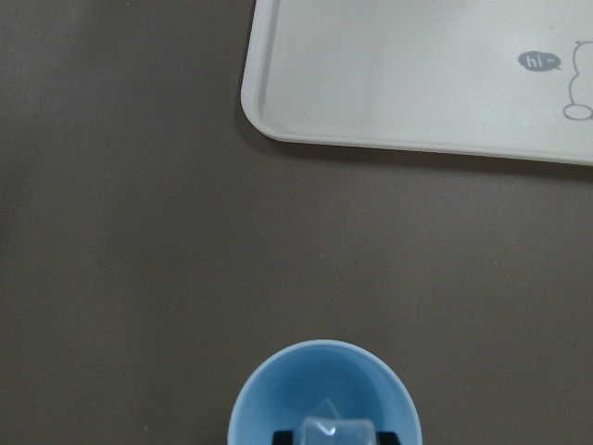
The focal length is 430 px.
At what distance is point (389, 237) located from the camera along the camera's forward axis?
27.3 cm

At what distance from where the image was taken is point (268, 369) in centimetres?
18.7

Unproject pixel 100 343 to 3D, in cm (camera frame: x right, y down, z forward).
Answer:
(-12.3, 7.6, 26.7)

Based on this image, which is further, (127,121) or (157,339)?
(127,121)

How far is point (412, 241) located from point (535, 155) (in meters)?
0.096

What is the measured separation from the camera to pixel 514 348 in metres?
0.251

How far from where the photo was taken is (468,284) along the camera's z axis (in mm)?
262

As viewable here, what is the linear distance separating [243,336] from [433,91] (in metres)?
0.207

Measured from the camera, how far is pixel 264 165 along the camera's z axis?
0.291 meters

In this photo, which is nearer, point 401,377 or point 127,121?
point 401,377

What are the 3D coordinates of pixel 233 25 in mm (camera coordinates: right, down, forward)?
(-48, -147, 322)

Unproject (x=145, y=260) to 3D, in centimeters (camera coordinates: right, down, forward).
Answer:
(-9.9, 2.5, 27.9)

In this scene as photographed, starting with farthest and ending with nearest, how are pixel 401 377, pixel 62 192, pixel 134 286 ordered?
pixel 62 192 → pixel 134 286 → pixel 401 377

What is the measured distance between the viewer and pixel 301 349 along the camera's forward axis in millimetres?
184

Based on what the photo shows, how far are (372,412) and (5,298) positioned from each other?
0.241 meters

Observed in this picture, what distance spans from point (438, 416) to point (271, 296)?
119mm

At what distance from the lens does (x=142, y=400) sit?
257 millimetres

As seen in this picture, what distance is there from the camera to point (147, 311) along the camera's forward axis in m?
0.270

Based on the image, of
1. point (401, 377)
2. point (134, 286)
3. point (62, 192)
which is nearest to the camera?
point (401, 377)

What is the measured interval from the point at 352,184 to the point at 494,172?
0.303 ft

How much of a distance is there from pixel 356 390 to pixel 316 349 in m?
0.062

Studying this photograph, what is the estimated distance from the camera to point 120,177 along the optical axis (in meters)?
0.296
